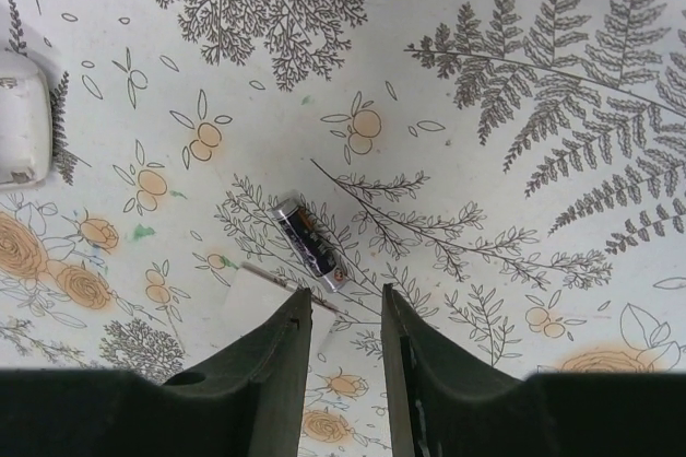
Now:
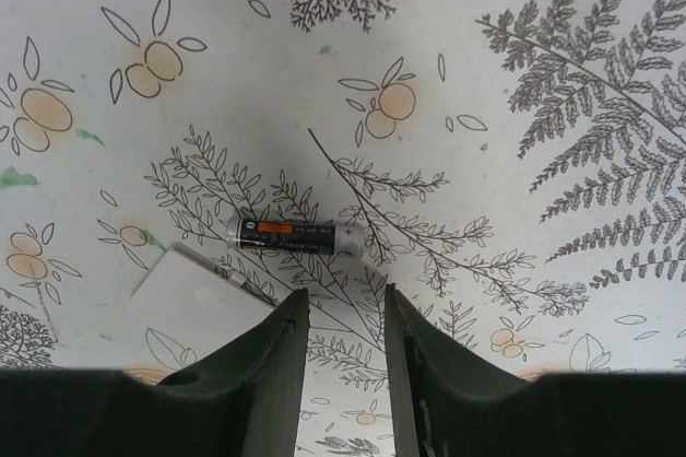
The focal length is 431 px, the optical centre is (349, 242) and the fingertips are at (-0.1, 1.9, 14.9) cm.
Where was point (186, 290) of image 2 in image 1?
[256, 299]
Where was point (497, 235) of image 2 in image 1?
[491, 216]
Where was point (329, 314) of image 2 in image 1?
[370, 309]
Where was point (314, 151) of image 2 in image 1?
[319, 174]
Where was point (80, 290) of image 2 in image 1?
[191, 308]
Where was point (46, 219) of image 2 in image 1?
[163, 257]
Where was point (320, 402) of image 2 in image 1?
[386, 397]
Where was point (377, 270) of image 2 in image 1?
[397, 264]
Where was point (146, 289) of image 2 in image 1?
[231, 302]
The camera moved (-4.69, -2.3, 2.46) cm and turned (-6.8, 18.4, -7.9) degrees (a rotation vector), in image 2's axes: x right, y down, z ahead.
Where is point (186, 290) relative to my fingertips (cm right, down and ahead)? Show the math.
Match in image 1: (256, 299)
Lens distortion: small
With the camera's turn undone = (256, 299) rotated by (6.8, -18.4, 7.9) degrees = (91, 226)
Shift in x = 91 − 186 = -95 px
Pixels from centre = 91 − 349 = -258 px
Depth = (focal length × move right − pixels from centre × move ahead) / shift = (431 × (-4.69) − (-258) × 2.46) / (-95) = (-2021.39 − (-634.68)) / (-95) = -1386.71 / (-95) = 14.6 cm
Right of the camera = (x − centre x) × depth / focal length = (186 − 349) × 14.6 / 431 = -5.5 cm
Down from the camera = (y − centre y) × depth / focal length = (290 − 242) × 14.6 / 431 = 1.6 cm
From the fingertips = (right, down, depth) − fingertips = (-5.5, 1.6, 14.6) − (-0.1, 1.9, 14.9) = (-5.4, -0.3, -0.3) cm
Between the fingers? no
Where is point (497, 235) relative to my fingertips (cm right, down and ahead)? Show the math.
Match in image 1: (491, 216)
Lens distortion: small
With the camera's turn undone = (491, 216) rotated by (6.8, -18.4, 7.9) degrees = (354, 176)
Shift in x = 354 − 497 = -143 px
Pixels from centre = 354 − 349 = 5 px
Depth = (focal length × move right − pixels from centre × move ahead) / shift = (431 × (-4.69) − 5 × 2.46) / (-143) = (-2021.39 − 12.3) / (-143) = -2033.69 / (-143) = 14.2 cm
Right of the camera = (x − centre x) × depth / focal length = (497 − 349) × 14.2 / 431 = 4.9 cm
Down from the camera = (y − centre y) × depth / focal length = (235 − 242) × 14.2 / 431 = -0.2 cm
From the fingertips = (right, down, depth) − fingertips = (4.9, -0.2, 14.2) − (-0.1, 1.9, 14.9) = (5.0, -2.1, -0.7) cm
Between the fingers? no
